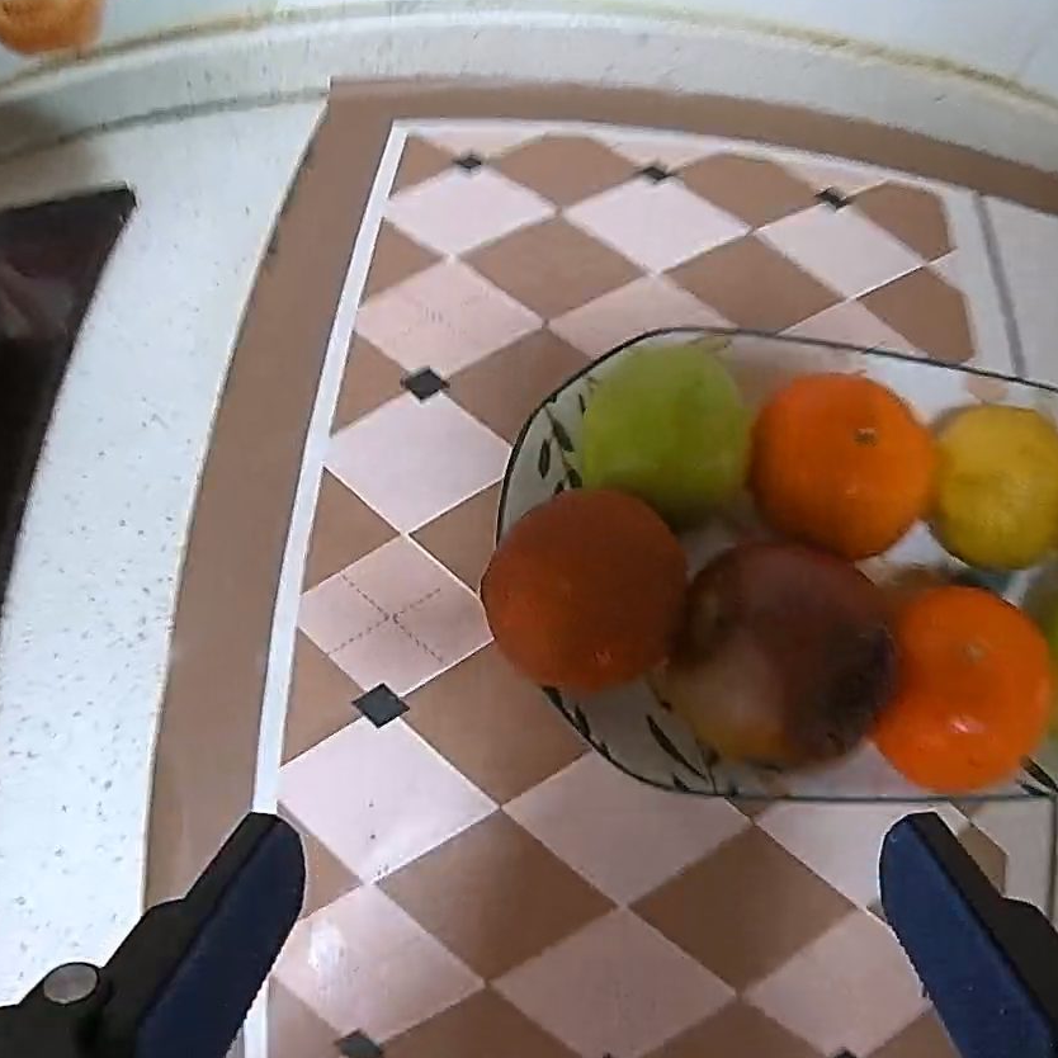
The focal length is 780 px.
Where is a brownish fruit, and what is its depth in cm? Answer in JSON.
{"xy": [783, 669], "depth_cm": 18.9}
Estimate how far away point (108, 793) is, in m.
0.237
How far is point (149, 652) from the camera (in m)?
0.250
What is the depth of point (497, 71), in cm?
31.0
